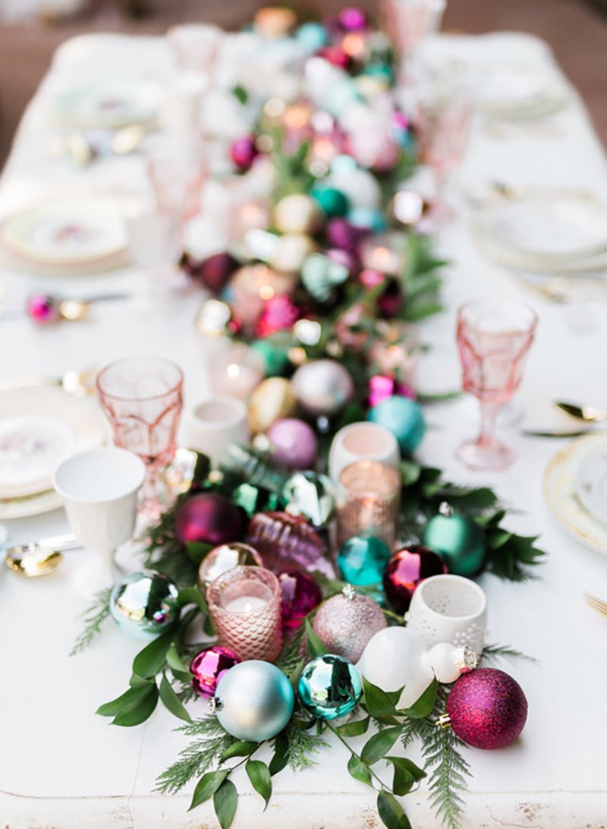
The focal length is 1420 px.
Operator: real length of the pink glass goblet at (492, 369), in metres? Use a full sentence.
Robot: In real life, the pink glass goblet at (492, 369) is about 0.155 metres long.
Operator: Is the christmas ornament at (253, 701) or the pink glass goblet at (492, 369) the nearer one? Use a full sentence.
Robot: Between the christmas ornament at (253, 701) and the pink glass goblet at (492, 369), the lens is nearest to the christmas ornament.
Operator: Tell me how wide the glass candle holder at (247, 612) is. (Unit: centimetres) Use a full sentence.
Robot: The real width of the glass candle holder at (247, 612) is roughly 5.3 centimetres.
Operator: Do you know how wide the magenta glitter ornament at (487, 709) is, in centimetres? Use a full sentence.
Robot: For the magenta glitter ornament at (487, 709), the width is 5.8 centimetres.
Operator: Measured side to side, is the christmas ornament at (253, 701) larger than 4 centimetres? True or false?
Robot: True
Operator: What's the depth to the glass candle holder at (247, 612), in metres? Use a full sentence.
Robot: Relative to the camera, the glass candle holder at (247, 612) sits at a depth of 1.054 metres.
